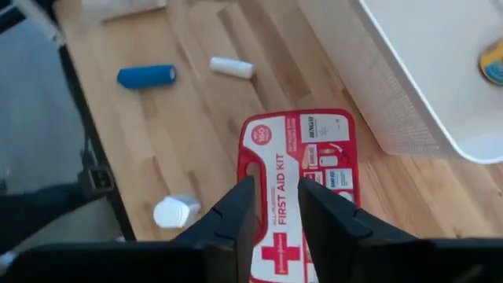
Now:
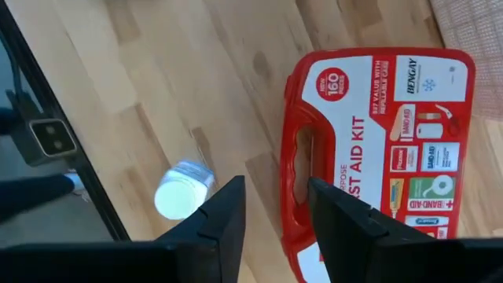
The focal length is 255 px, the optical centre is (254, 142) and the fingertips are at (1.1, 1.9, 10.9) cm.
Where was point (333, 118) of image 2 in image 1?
[263, 156]
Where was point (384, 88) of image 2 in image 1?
[294, 135]
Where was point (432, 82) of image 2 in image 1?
[325, 129]
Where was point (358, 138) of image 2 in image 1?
[281, 168]
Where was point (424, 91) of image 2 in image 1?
[320, 135]
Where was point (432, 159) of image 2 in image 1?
[333, 180]
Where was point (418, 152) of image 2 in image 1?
[323, 176]
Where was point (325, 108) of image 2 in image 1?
[258, 150]
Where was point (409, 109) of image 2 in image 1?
[312, 147]
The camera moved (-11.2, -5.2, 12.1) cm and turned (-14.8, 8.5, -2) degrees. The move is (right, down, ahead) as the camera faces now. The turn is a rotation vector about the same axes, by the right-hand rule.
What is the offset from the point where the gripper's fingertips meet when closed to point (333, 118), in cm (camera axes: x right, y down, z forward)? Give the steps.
Same point in image 1: (263, 156)
Lens distortion: small
With the camera's turn undone = (263, 156) rotated by (14.8, -8.5, 2) degrees = (225, 89)
Disparity in x = 225 - 333 = -108 px
Pixels from centre = 225 - 254 = -29 px
Depth = (focal length * move right - pixels from centre * move ahead) / disparity = (255 * (-11.2) - (-29) * 12.1) / (-108) = (-2856 - (-350.9)) / (-108) = -2505.1 / (-108) = 23.2 cm
Right of the camera = (x - centre x) * depth / focal length = (333 - 254) * 23.2 / 255 = 7.2 cm
Down from the camera = (y - centre y) * depth / focal length = (118 - 142) * 23.2 / 255 = -2.2 cm
Offset = (right, down, depth) - fingertips = (7.2, -2.2, 23.2) - (1.1, 1.9, 10.9) = (6.1, -4.1, 12.3) cm
Is that point where the fingertips would close? no
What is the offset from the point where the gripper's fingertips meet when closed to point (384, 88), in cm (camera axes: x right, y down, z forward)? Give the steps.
Same point in image 1: (294, 135)
Lens distortion: small
With the camera's turn undone = (294, 135) rotated by (14.8, -8.5, 2) degrees = (258, 68)
Disparity in x = 258 - 384 = -126 px
Pixels from centre = 258 - 254 = 4 px
Depth = (focal length * move right - pixels from centre * move ahead) / disparity = (255 * (-11.2) - 4 * 12.1) / (-126) = (-2856 - 48.4) / (-126) = -2904.4 / (-126) = 23.1 cm
Right of the camera = (x - centre x) * depth / focal length = (384 - 254) * 23.1 / 255 = 11.8 cm
Down from the camera = (y - centre y) * depth / focal length = (88 - 142) * 23.1 / 255 = -4.9 cm
Offset = (right, down, depth) - fingertips = (11.8, -4.9, 23.1) - (1.1, 1.9, 10.9) = (10.7, -6.8, 12.2) cm
Is that point where the fingertips would close? no
